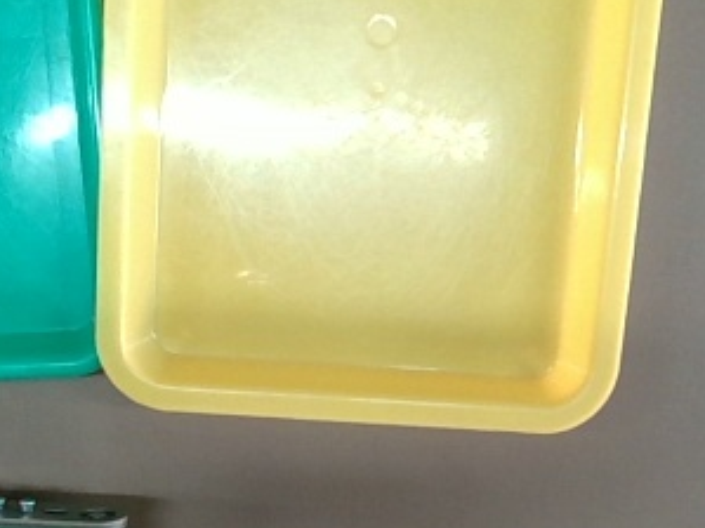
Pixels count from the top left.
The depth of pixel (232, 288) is 48.1 cm.
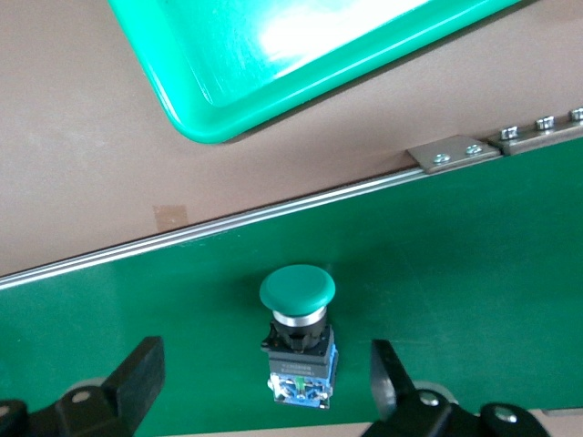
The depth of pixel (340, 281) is 19.6 cm.
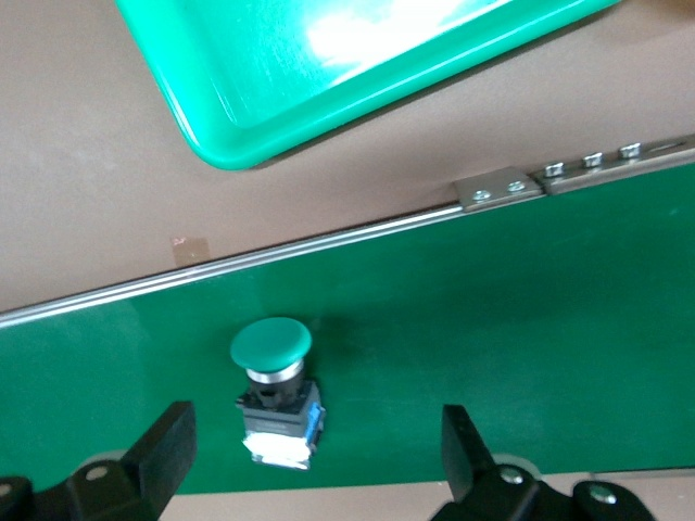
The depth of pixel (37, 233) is 32.6 cm.
